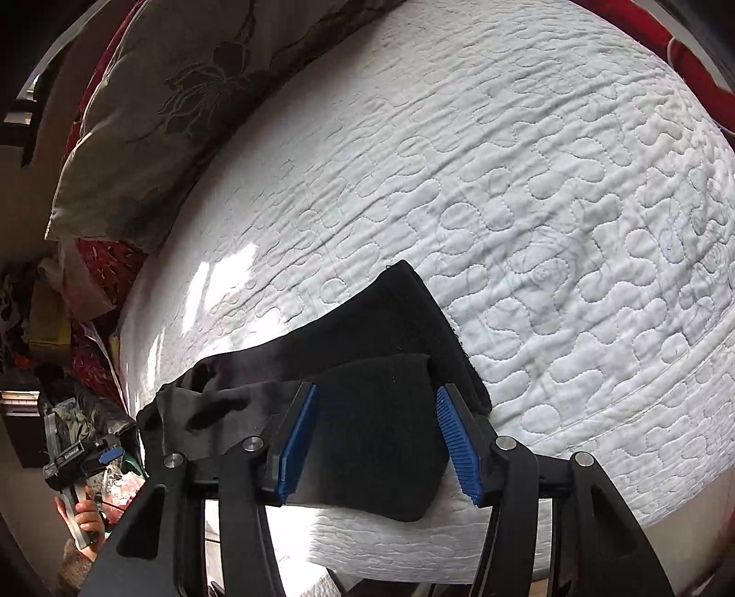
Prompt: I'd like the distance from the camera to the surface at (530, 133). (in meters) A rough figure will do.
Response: Approx. 0.13 meters.

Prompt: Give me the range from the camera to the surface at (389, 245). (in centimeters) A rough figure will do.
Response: Approx. 18 centimeters.

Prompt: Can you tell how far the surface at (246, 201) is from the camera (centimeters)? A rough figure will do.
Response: Approx. 26 centimeters.

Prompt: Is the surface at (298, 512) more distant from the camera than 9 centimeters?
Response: Yes.

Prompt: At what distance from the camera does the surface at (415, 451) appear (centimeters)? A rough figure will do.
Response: Approx. 16 centimeters.

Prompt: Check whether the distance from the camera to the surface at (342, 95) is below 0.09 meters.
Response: No.

